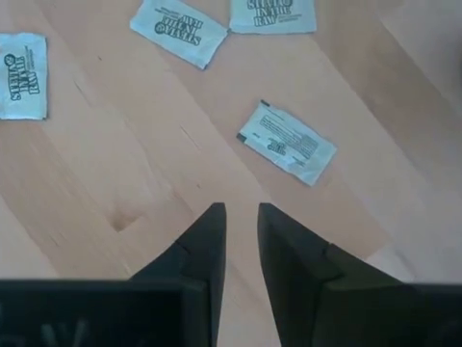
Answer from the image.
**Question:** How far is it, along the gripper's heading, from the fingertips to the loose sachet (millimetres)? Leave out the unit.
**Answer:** 110

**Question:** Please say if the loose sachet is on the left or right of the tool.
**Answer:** right

